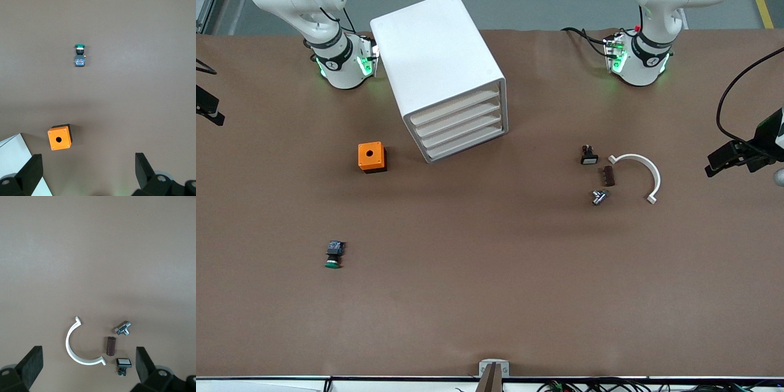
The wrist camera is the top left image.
> Work out how far the green-capped button located at column 79, row 55 is from the camera's viewpoint. Use inches. Reply in plain English.
The camera sees the green-capped button located at column 79, row 55 at a depth of 23.2 inches.
> Work out how far the surface at column 85, row 144 is from the camera's viewpoint. Use inches. Reply in plain English.
The camera sees the surface at column 85, row 144 at a depth of 26.3 inches.
> Work out how far the surface at column 5, row 75 is from the camera's viewpoint. Use inches. Reply in plain English.
The camera sees the surface at column 5, row 75 at a depth of 24.9 inches.
> Work out how far the surface at column 68, row 76 is from the camera's viewpoint. Use inches. Reply in plain English.
The camera sees the surface at column 68, row 76 at a depth of 24.7 inches.
> Work out how far the surface at column 85, row 91 is from the camera's viewpoint. Use inches. Reply in plain English.
The camera sees the surface at column 85, row 91 at a depth of 25.0 inches.
> Work out how far the surface at column 2, row 127 is from the camera's viewpoint. Use inches. Reply in plain English.
The camera sees the surface at column 2, row 127 at a depth of 26.1 inches.
